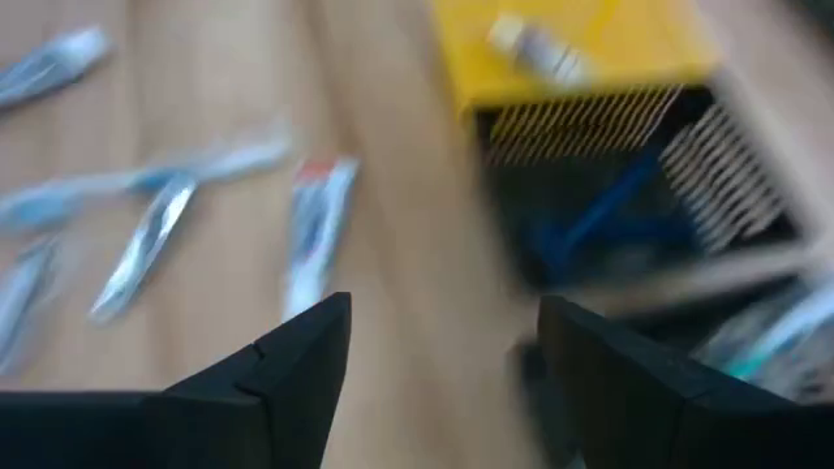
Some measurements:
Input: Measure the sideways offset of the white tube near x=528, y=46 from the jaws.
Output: 0.069 m right
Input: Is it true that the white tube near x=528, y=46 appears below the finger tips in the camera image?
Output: no
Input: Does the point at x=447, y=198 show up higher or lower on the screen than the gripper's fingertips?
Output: higher
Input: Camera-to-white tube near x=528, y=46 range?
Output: about 0.292 m
